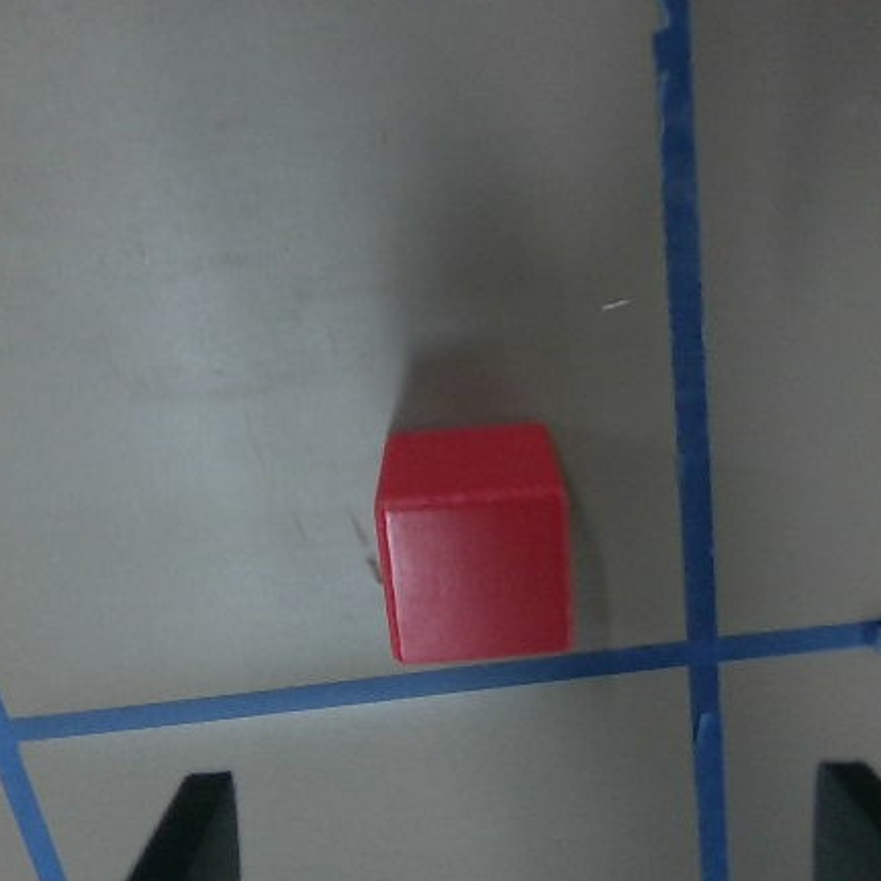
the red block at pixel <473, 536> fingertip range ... 4 in.
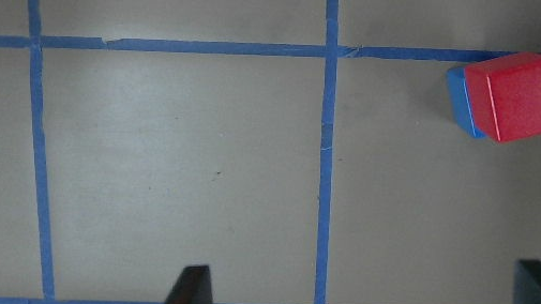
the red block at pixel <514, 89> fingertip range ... 9 in.
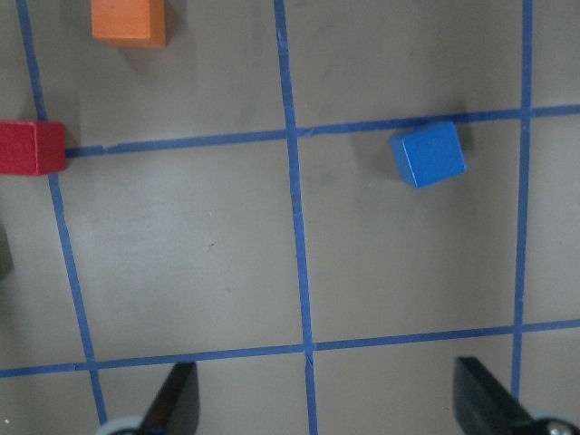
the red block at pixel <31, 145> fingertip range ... 14 in.
